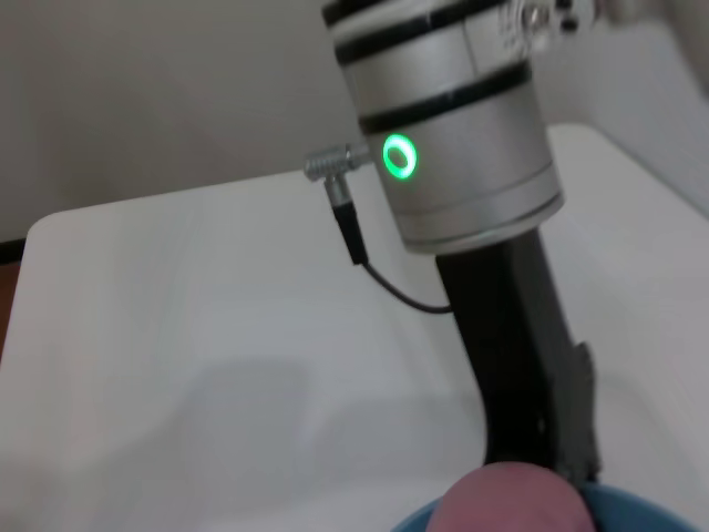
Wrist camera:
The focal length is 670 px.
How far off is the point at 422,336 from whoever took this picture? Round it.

20in

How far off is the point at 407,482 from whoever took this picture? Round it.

16in

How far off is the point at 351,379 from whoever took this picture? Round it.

19in

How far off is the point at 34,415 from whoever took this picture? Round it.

19in

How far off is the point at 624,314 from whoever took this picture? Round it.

20in

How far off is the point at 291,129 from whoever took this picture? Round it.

43in

